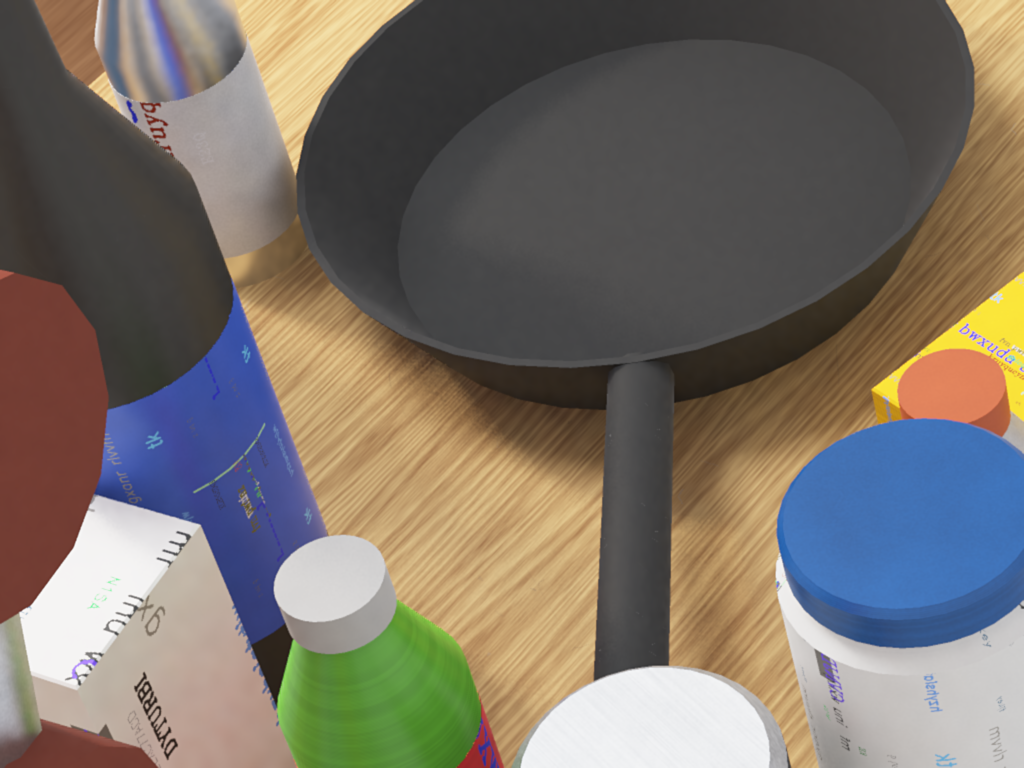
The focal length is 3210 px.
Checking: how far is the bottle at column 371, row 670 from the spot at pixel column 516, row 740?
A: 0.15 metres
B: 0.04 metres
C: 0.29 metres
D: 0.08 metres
A
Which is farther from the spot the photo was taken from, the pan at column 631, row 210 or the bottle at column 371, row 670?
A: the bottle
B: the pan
B
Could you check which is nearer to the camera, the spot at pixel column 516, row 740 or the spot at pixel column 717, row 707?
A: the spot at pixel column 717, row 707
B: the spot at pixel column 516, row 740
A
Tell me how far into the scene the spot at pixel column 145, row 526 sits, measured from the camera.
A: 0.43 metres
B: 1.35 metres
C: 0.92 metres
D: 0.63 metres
C
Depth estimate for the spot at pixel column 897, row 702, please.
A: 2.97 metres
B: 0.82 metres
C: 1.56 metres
B
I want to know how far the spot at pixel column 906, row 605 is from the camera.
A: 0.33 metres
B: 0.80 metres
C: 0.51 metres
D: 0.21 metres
B
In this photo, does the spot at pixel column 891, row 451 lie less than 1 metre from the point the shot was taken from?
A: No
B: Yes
B
